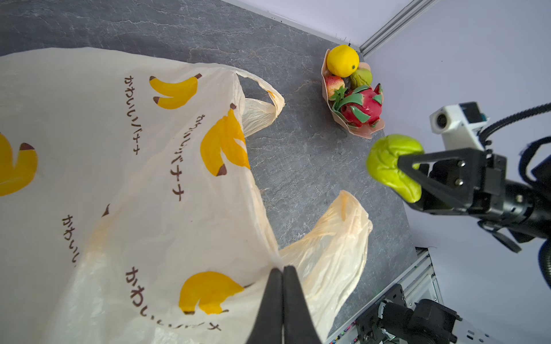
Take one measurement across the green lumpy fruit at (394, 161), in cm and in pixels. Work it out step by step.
Real size ≈ 6.9 cm
Edges: (393, 188), (396, 134)
Size in the image = √((396 − 393)² + (188 − 134)²) = 54 px
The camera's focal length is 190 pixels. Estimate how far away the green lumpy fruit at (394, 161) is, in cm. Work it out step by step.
Distance = focal length × real size / size in the image = 190 × 6.9 / 54 = 24.3 cm
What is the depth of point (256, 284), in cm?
10.1
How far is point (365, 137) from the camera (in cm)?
50.0
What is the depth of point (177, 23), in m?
0.37
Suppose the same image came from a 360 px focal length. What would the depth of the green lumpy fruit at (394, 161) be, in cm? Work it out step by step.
Distance = focal length × real size / size in the image = 360 × 6.9 / 54 = 46.0 cm
